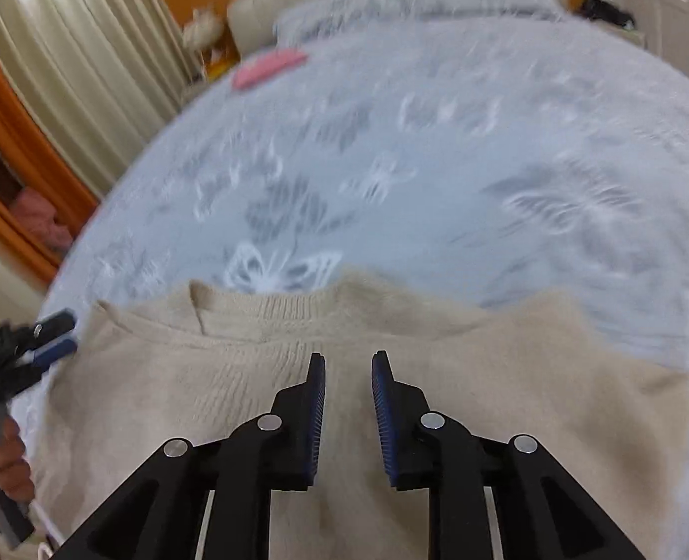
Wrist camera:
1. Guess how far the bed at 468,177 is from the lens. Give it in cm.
24.4 cm.
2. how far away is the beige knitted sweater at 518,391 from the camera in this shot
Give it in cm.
12.5 cm.
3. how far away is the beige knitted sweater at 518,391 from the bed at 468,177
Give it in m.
0.188 m.
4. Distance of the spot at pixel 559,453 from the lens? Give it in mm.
101 mm.
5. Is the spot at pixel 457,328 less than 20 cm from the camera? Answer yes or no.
Yes.
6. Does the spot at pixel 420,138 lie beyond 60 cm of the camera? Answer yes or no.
No.
